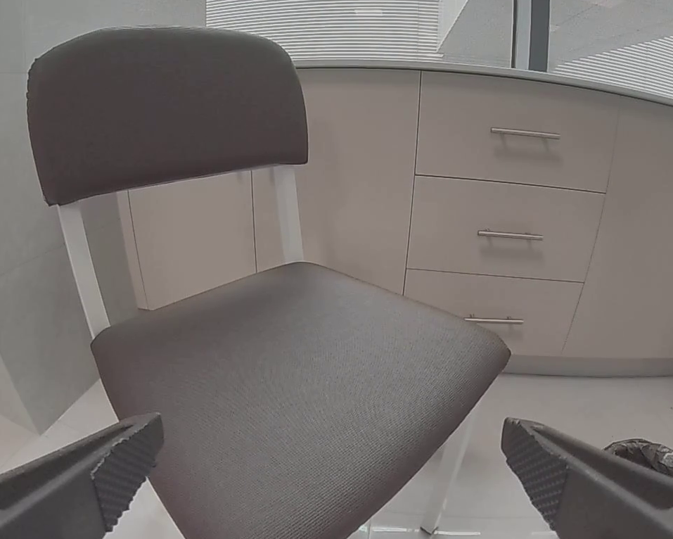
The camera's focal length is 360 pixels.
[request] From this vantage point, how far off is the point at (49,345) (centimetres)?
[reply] roughly 71.5 cm
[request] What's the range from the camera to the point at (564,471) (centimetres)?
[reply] roughly 6.8 cm
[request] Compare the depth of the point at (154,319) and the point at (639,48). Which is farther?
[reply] the point at (639,48)
